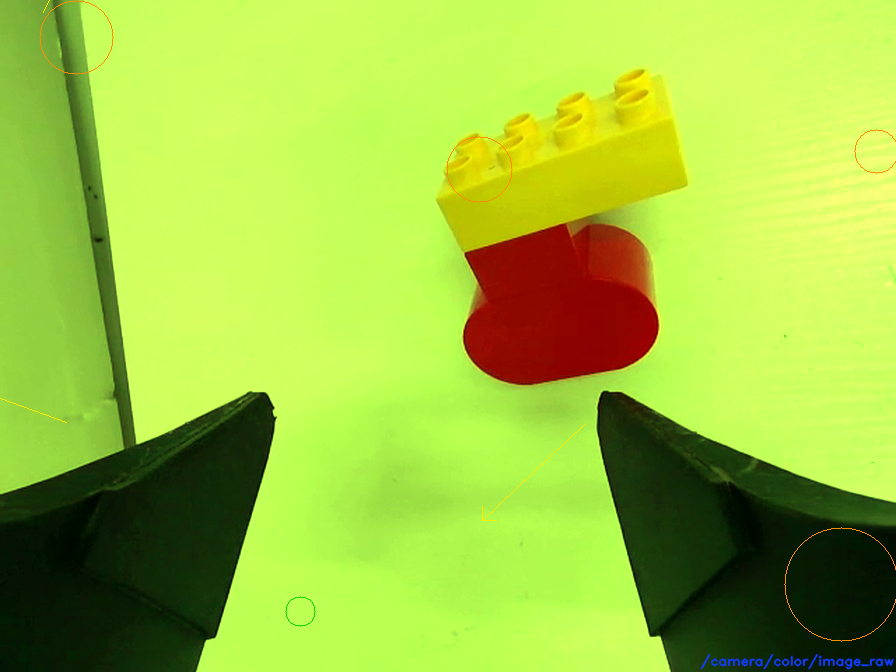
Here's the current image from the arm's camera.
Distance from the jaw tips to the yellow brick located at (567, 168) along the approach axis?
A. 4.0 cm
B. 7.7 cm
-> A.
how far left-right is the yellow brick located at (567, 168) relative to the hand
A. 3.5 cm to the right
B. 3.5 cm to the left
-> A.
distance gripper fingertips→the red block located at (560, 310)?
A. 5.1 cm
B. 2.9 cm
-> A.
